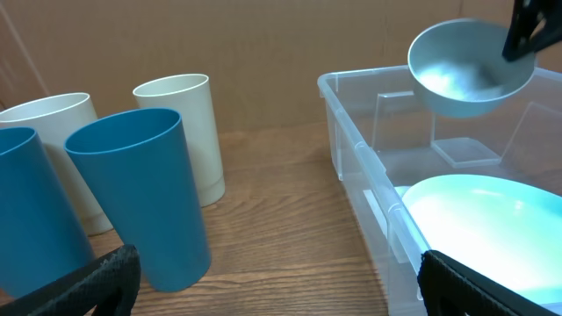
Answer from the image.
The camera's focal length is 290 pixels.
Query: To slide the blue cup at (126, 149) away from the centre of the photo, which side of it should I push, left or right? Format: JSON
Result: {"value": "right"}
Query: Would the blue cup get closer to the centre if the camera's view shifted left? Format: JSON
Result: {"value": "yes"}
